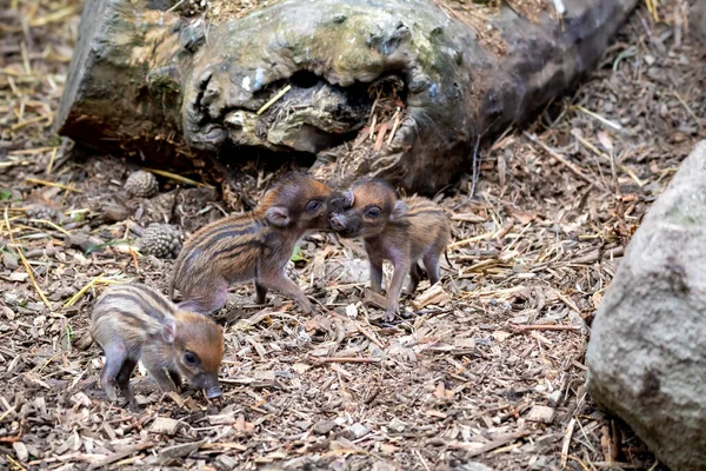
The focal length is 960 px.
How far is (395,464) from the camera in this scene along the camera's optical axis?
17.3ft

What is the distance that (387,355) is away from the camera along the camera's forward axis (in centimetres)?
635

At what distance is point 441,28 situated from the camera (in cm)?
849

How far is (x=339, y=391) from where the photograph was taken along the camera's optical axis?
236 inches

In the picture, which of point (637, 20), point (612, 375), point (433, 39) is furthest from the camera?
point (637, 20)

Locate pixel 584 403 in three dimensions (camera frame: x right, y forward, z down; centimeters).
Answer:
(136, 566, 99)

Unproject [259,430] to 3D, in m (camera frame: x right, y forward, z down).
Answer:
(-0.55, 5.64, 1.15)

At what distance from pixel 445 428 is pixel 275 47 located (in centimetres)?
399

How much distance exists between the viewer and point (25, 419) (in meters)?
5.66

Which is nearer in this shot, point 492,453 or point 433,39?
point 492,453

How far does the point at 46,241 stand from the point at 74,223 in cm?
48

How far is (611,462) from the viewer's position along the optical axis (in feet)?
17.6

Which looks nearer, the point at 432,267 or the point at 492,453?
the point at 492,453

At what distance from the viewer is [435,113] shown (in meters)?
8.48

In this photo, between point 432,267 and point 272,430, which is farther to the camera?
point 432,267

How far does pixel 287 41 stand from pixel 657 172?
12.3 feet

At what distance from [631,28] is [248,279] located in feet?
18.9

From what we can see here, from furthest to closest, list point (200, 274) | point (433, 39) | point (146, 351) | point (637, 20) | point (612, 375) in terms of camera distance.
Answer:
point (637, 20), point (433, 39), point (200, 274), point (146, 351), point (612, 375)

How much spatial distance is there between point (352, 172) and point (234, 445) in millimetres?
3346

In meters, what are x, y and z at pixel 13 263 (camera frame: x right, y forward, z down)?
(-2.81, 7.94, 0.23)

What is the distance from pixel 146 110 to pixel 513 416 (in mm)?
5237

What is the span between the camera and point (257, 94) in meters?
8.32

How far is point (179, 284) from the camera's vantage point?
7.14 metres
